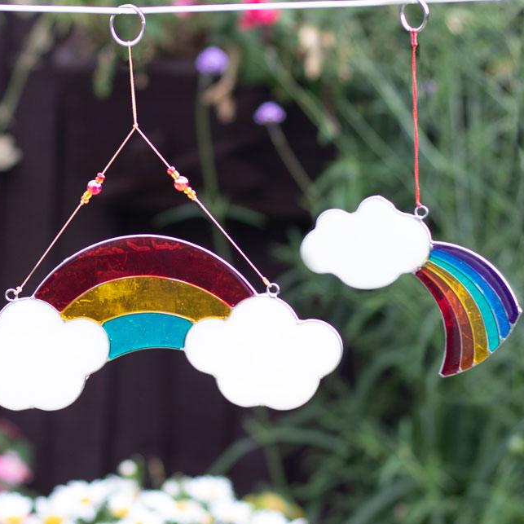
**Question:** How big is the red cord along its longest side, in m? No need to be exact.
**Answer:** 0.08 meters.

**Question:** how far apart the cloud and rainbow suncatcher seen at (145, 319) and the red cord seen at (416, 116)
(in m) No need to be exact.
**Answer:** 0.15 meters.

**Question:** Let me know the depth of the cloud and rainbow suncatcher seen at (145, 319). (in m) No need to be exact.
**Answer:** 0.69 meters.

